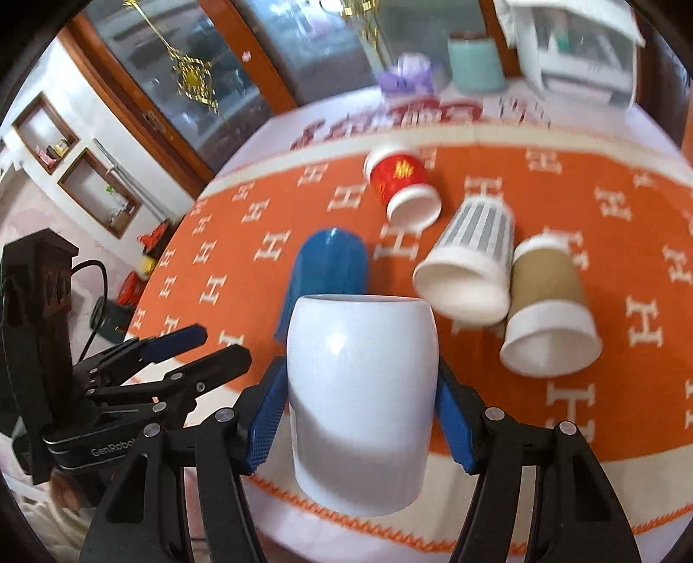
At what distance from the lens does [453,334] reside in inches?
8.19

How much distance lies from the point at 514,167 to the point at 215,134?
123.1cm

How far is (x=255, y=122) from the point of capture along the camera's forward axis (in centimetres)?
88.3

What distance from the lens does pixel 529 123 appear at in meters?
0.301

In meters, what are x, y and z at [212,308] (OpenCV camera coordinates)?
(-0.209, 0.015, 0.340)

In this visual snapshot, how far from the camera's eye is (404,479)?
0.093 meters

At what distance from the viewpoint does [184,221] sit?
0.561 meters

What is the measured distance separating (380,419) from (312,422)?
27mm

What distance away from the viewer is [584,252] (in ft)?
0.615

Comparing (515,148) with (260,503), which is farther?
(515,148)

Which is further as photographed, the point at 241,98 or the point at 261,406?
the point at 241,98

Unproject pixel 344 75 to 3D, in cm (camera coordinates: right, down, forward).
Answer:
(-4.0, -65.6, 57.9)

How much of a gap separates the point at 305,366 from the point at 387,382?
3.1cm

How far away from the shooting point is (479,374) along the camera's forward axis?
0.185 metres

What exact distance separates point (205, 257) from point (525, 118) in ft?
2.030

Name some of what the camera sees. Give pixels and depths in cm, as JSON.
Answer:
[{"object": "smooth white ceramic cup", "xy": [362, 390], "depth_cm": 8.8}]

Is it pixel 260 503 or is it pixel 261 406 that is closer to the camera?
pixel 261 406

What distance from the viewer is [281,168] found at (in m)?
0.469
